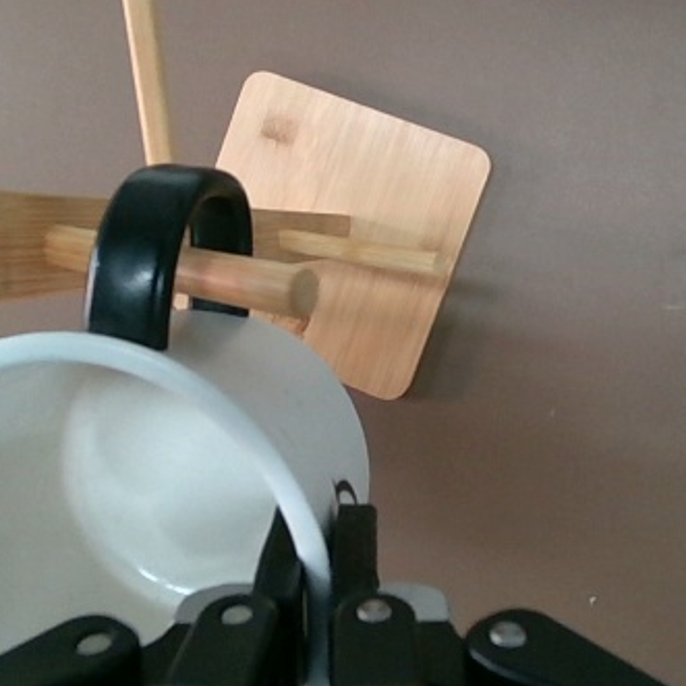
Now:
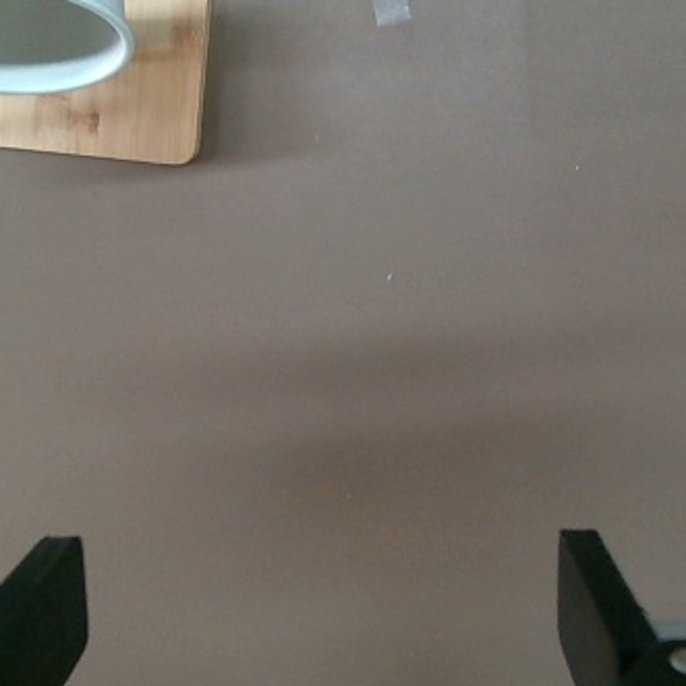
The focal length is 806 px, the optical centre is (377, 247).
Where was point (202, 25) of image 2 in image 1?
[452, 256]
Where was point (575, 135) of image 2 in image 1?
out of view
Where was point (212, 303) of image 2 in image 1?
hidden
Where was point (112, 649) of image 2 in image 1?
out of view
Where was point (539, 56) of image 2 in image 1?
out of view
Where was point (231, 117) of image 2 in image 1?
[457, 359]
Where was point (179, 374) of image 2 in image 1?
hidden
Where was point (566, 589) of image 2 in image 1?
on the gripper
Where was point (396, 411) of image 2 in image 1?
out of view
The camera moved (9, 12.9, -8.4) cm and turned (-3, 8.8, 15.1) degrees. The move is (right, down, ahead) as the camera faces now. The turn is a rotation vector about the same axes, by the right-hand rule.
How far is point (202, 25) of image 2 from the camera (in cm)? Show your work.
Match in image 1: (452, 256)
Lens distortion: small
With the camera's turn undone = (452, 256) rotated by (3, -8.8, -15.1) degrees = (324, 211)
Shift in y = 211 - 25 = 186 px
Pixels from centre = 211 - 247 = -36 px
Depth = (focal length * move down - pixels from centre * move ahead) / shift = (806 * 12.9 - (-36) * (-8.4)) / 186 = (10397.4 - 302.4) / 186 = 10095 / 186 = 54.3 cm
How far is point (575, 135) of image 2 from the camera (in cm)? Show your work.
Match in image 1: out of view, so can't triangulate
Depth: about 56.0 cm
